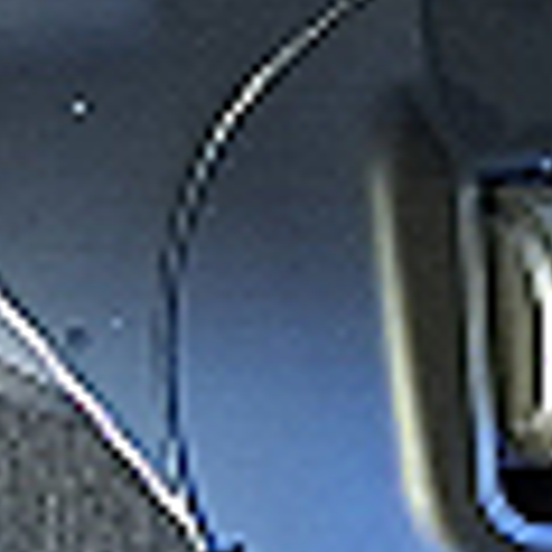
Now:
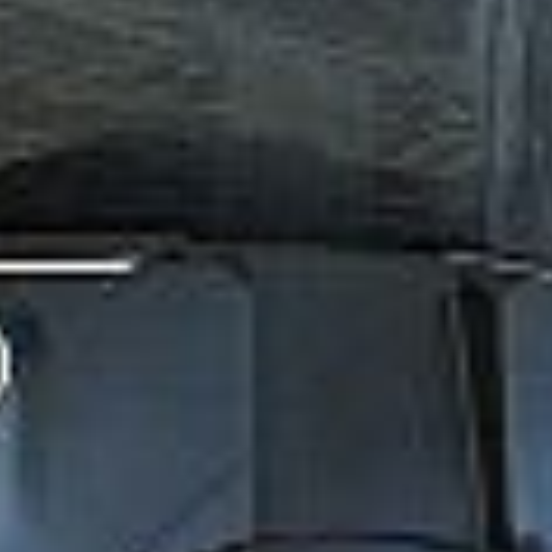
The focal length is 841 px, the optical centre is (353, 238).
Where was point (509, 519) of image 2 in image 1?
out of view
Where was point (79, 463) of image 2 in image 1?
out of view
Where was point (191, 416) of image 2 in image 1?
out of view
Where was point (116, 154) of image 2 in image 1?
out of view
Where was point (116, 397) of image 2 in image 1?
out of view
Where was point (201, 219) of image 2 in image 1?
out of view
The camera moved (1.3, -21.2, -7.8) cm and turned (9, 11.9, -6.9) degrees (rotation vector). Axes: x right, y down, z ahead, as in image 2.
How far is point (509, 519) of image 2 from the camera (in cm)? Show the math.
Match in image 1: out of view, so can't triangulate
Depth ≈ 59.4 cm
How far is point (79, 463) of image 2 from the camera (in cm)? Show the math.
Match in image 1: out of view, so can't triangulate
Depth ≈ 46.6 cm
